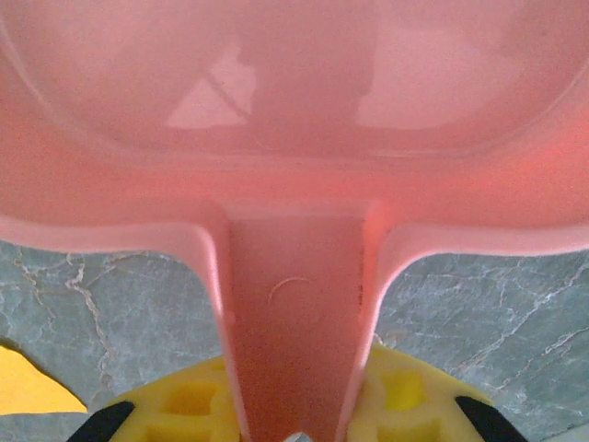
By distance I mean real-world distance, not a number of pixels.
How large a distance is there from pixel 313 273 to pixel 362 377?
2.1cm

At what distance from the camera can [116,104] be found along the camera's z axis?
0.079m

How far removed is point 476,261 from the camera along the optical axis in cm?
12.6

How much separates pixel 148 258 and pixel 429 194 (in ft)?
0.317

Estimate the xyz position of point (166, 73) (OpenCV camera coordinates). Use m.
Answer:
(-0.027, -0.032, 0.077)

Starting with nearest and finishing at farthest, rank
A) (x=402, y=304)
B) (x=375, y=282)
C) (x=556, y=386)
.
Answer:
(x=375, y=282), (x=402, y=304), (x=556, y=386)

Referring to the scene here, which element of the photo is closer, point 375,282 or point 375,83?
point 375,282

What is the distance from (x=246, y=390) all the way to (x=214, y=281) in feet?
0.075

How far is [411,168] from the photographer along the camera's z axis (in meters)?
0.075

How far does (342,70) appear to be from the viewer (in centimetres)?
7.5

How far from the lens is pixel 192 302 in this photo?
13.7cm

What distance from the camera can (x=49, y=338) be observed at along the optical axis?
0.487 ft

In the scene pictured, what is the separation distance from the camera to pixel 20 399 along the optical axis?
0.170m

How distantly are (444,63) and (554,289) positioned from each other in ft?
0.350

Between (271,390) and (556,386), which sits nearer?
(271,390)

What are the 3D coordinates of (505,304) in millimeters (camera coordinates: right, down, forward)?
(83, 32, 138)

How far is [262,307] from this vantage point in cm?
6.0
